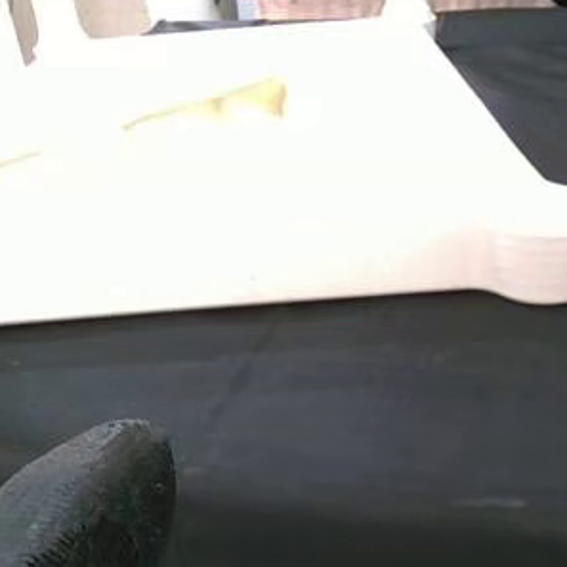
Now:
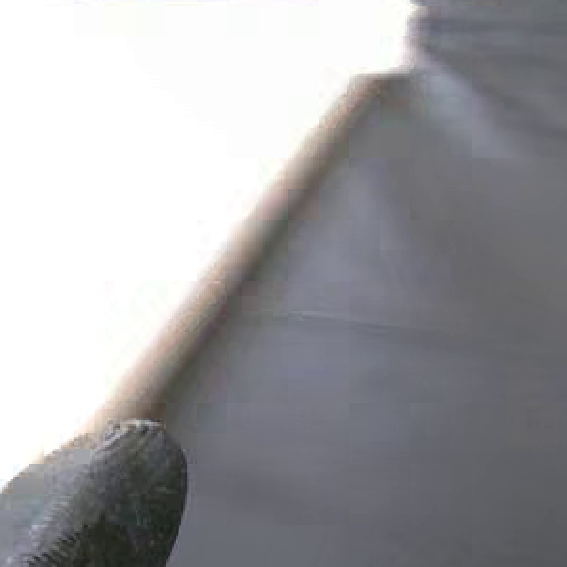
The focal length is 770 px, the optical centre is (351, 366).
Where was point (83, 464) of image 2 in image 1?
on the gripper
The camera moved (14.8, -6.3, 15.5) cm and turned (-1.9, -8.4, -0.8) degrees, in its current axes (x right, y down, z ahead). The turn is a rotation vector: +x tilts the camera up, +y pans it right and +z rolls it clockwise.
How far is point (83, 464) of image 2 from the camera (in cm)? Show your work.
In image 1: it moves with the camera, so can't triangulate
Depth by eye ≈ 7.8 cm
